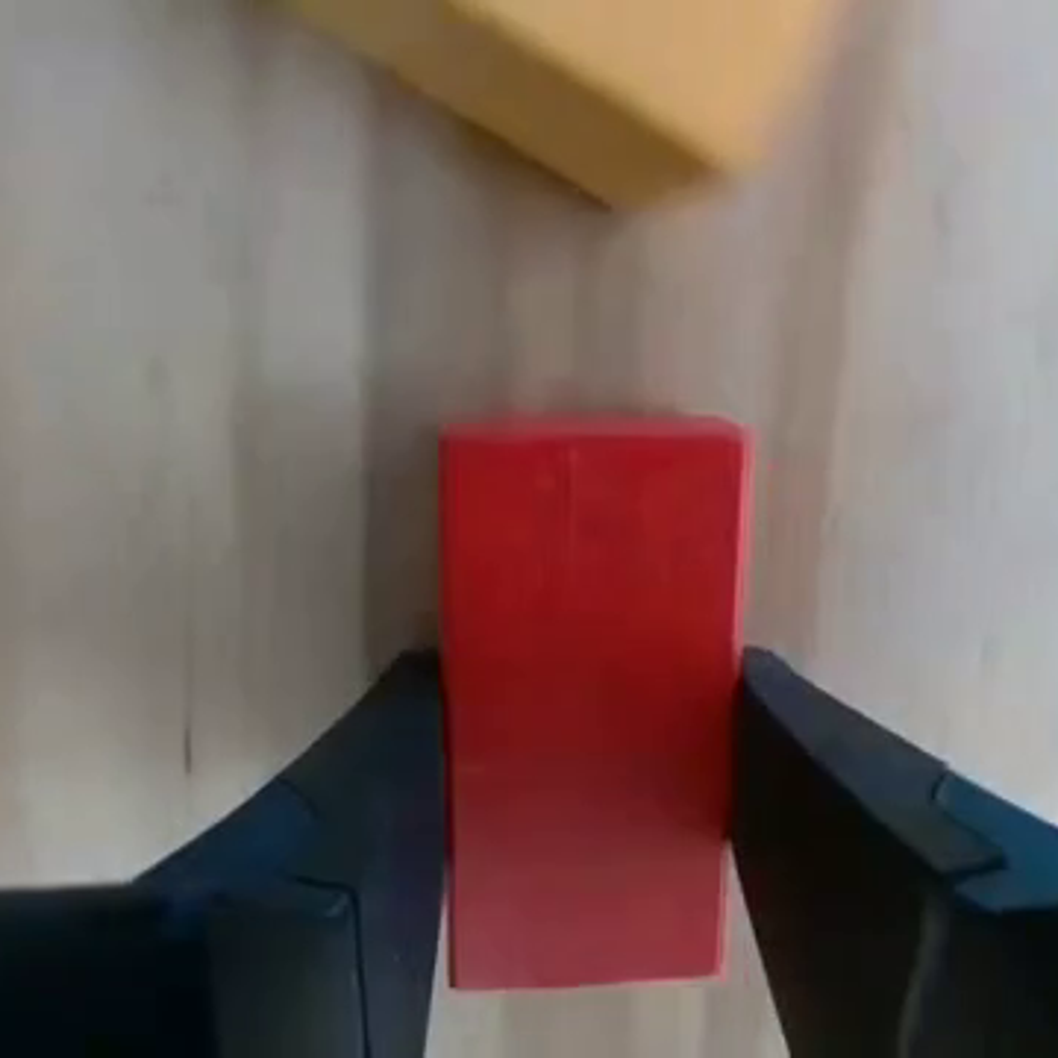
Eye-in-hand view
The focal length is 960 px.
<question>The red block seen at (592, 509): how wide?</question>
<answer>2.8 centimeters</answer>
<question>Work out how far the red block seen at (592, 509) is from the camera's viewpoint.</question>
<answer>8.8 centimeters</answer>
